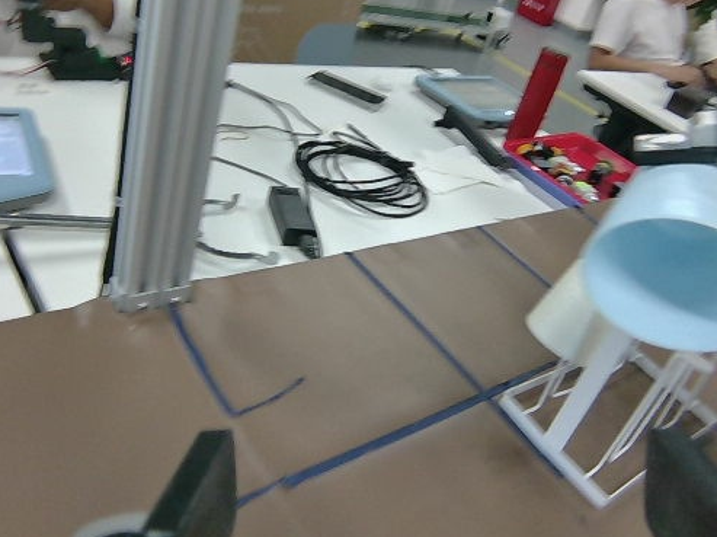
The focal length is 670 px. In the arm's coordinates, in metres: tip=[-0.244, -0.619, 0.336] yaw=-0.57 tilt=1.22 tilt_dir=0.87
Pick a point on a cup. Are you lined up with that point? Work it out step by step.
Cup: at (682, 261)
Going straight down, the gripper lands: below the image
Offset right in the image ≈ 0.166 m
Offset up in the image ≈ 0.202 m
Image right, in the arm's axes = (cos(yaw), sin(yaw)) = (cos(-0.57), sin(-0.57)) = (0.842, -0.540)
Image up, in the arm's axes = (-sin(yaw), cos(yaw)) = (0.540, 0.842)
Move = offset right × image right + offset up × image up = 0.166 × (0.842, -0.540) + 0.202 × (0.540, 0.842) = (0.249, 0.080) m
New position = tip + move = (-0.244, -0.619) + (0.249, 0.080) = (0.005, -0.539) m
Distance to move = √(0.249² + 0.080²) = 0.262 m
Lined up (within 0.02 m)? 0.262 ≥ 0.02, so no
